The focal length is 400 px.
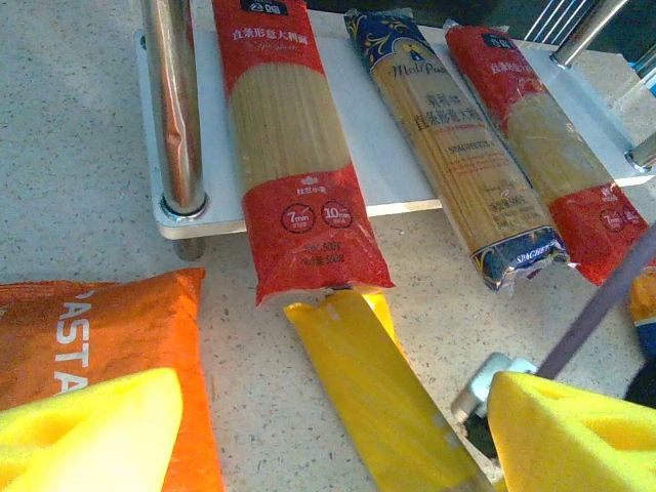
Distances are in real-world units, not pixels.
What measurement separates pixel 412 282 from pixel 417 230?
0.058m

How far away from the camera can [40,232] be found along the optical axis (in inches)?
11.56

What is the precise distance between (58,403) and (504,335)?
350mm

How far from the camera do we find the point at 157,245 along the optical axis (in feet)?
1.022

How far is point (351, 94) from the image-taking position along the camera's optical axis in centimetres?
35.4

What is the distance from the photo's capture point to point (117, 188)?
326 mm

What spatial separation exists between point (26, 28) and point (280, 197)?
346 millimetres

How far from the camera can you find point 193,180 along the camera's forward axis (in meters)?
0.233

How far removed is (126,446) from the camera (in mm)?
71

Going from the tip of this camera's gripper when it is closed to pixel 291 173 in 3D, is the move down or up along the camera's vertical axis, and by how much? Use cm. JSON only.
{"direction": "up", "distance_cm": 8.1}

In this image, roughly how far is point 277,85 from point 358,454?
0.894ft

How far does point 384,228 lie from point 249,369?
6.98 inches

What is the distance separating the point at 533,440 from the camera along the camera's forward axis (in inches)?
2.88

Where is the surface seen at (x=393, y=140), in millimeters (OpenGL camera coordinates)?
(55, 89, -339)

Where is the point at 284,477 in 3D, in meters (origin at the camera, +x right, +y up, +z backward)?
(-0.028, -0.150, -0.256)

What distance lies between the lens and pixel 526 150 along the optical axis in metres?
0.356

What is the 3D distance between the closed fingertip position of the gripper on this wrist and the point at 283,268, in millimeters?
145

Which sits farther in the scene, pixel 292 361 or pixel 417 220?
pixel 417 220

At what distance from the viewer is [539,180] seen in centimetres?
34.5

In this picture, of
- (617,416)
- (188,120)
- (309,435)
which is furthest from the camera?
(309,435)

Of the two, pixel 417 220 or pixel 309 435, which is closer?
pixel 309 435

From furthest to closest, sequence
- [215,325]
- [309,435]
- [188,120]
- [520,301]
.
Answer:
[520,301] → [215,325] → [309,435] → [188,120]

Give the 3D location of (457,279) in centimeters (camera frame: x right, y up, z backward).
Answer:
(12.0, -3.1, -36.8)

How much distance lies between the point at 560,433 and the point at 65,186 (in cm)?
36.2

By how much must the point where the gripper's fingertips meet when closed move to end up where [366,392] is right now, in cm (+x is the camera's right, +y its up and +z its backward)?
(2.5, -6.7, -18.3)

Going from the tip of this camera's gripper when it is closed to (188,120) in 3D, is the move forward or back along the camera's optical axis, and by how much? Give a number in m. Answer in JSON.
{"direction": "forward", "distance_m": 0.101}

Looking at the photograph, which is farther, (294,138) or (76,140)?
(76,140)
